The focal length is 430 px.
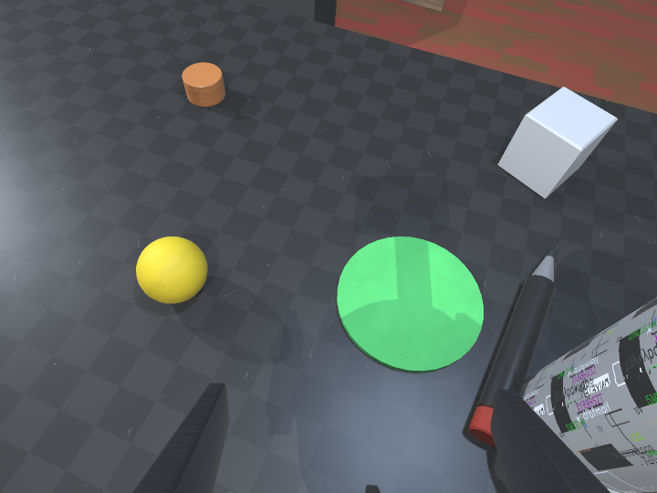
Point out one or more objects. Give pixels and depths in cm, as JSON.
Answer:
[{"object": "ball", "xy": [172, 269], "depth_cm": 23.6}, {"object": "marker", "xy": [516, 345], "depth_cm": 24.3}, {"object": "coaster", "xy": [410, 304], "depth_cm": 26.8}, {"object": "block", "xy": [555, 141], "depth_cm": 29.2}, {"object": "can", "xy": [607, 402], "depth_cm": 16.4}, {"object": "cylinder", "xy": [203, 84], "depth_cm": 34.5}]

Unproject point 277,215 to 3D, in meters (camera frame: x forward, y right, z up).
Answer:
(0.304, -0.036, 0.022)

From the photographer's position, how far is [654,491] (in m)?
0.17

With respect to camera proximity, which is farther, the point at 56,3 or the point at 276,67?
the point at 56,3

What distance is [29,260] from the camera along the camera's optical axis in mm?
275

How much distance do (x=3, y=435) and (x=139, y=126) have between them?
23.0cm

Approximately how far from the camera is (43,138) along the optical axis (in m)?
0.33

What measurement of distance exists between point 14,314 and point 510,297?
1.006 ft

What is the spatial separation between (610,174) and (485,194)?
0.11 metres

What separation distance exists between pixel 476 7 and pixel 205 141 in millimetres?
1952

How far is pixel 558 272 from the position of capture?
291 millimetres

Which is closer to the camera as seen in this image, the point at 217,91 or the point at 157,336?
the point at 157,336

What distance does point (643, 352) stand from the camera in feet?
0.48

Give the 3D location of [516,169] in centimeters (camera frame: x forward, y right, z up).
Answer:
(32.9, 14.4, 5.9)

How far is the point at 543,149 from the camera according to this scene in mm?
302

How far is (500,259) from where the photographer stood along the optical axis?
0.29 meters

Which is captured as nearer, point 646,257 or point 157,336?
point 157,336

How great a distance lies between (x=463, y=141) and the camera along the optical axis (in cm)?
35.5
